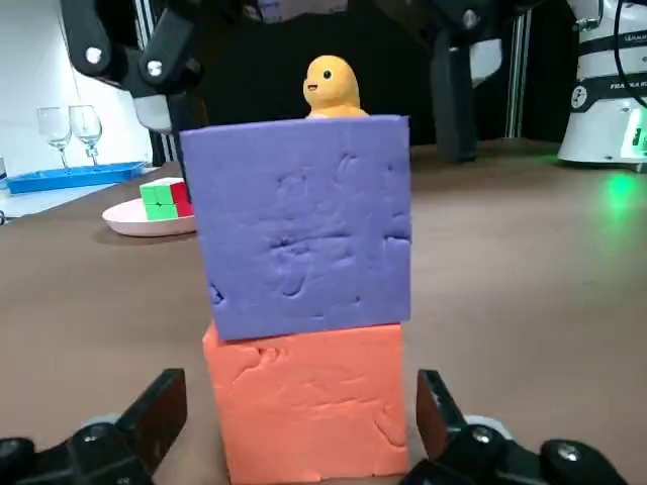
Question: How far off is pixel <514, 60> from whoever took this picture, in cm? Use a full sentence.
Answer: The estimated depth of pixel <514, 60> from the camera is 125.3 centimeters.

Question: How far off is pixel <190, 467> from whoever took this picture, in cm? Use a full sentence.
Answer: The range from the camera to pixel <190, 467> is 14.5 centimeters.

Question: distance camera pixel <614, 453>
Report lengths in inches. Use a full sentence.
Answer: In this image, the depth of pixel <614, 453> is roughly 5.5 inches.

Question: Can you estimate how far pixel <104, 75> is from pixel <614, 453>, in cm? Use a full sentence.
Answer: Between pixel <614, 453> and pixel <104, 75>, the distance is 25.9 centimeters.

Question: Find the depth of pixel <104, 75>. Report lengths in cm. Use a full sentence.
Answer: From the viewpoint of this photo, pixel <104, 75> is 18.0 centimeters away.

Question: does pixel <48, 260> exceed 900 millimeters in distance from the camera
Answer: No.

